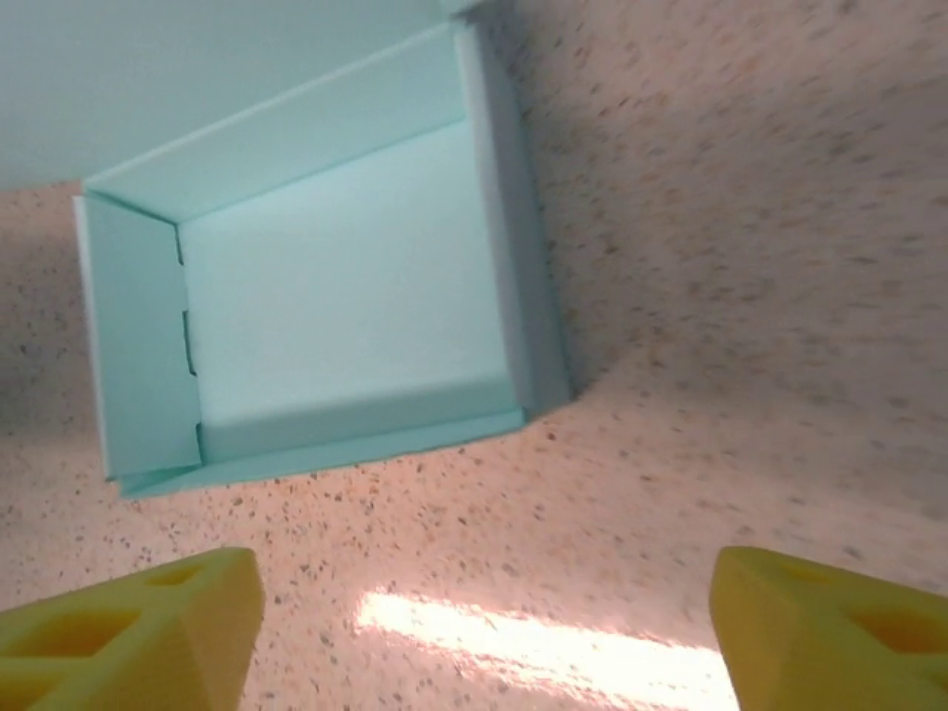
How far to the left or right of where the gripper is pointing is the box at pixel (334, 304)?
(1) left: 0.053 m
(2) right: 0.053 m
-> 1
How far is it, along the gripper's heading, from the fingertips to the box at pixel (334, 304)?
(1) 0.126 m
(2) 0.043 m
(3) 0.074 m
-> 1
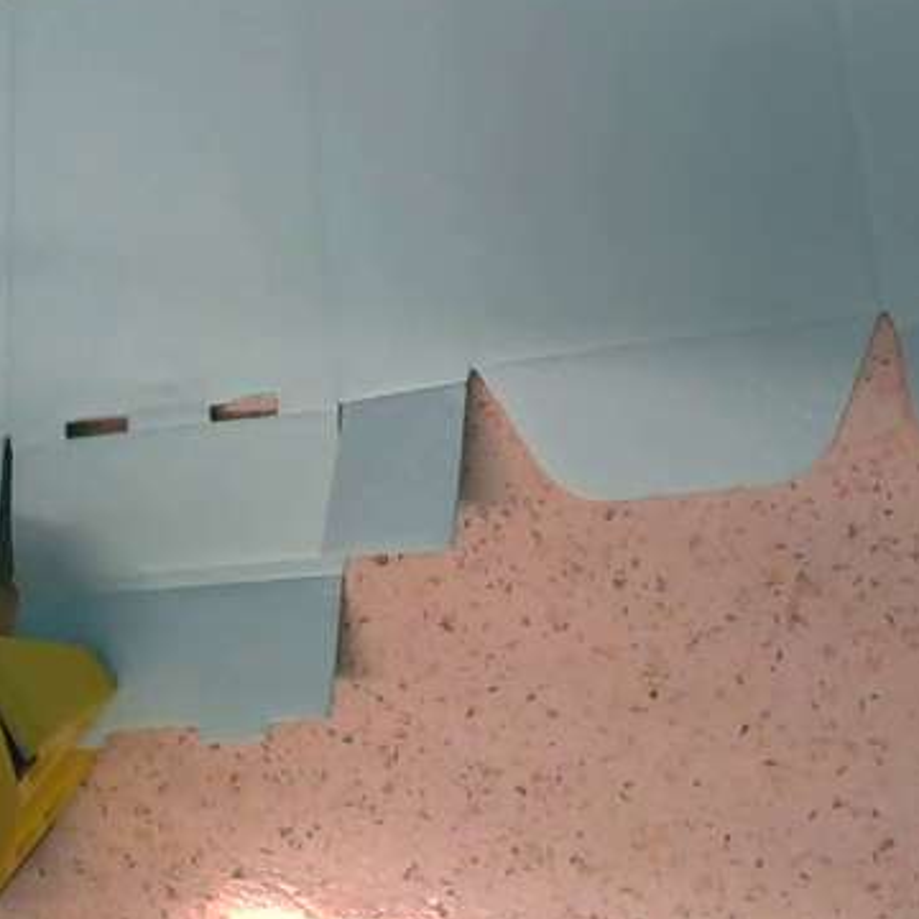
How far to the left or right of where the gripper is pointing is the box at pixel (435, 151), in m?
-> left: 0.017 m
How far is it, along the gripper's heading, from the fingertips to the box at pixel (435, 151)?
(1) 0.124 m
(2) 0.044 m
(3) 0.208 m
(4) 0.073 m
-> 3
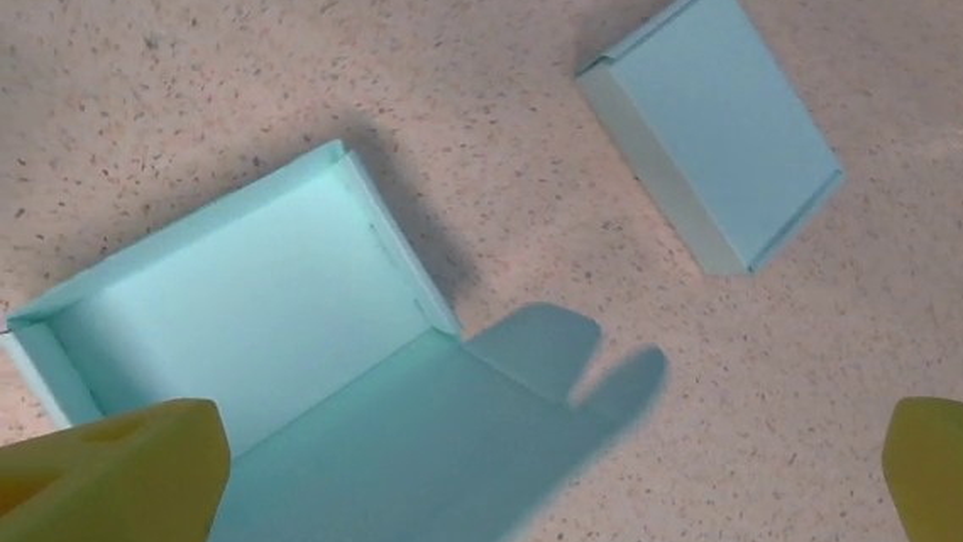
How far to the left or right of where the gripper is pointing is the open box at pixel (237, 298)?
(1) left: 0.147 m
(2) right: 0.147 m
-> 1
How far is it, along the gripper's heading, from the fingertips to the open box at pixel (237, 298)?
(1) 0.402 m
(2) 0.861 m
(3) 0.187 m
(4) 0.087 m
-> 3
